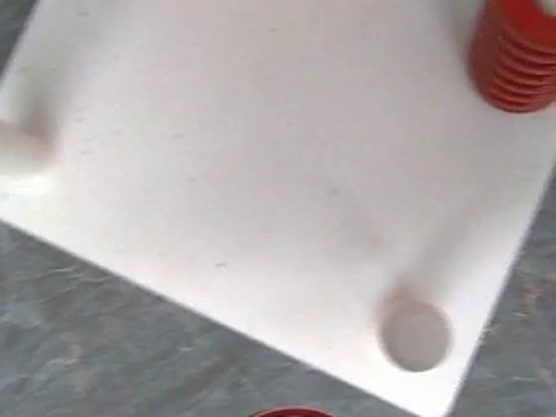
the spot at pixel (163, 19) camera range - 21.6 centimeters
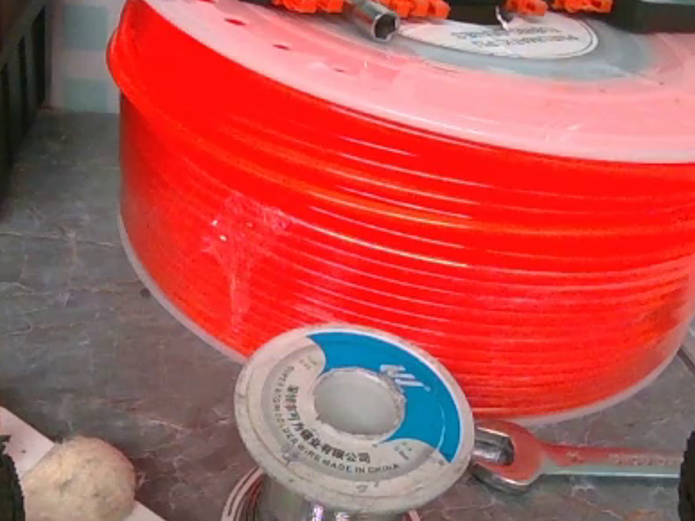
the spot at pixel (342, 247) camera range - 23.3 centimeters
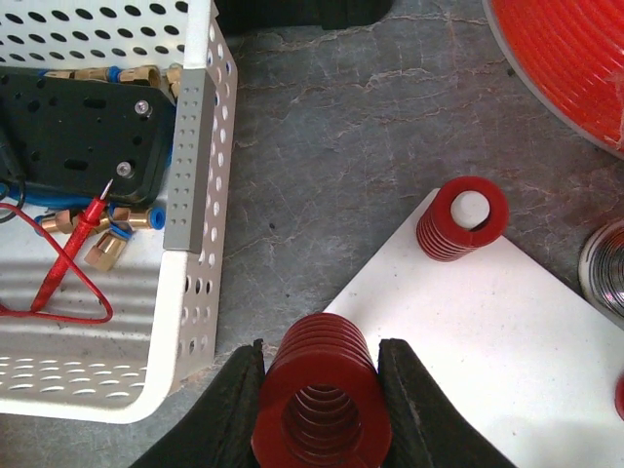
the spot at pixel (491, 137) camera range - 22.2 centimeters
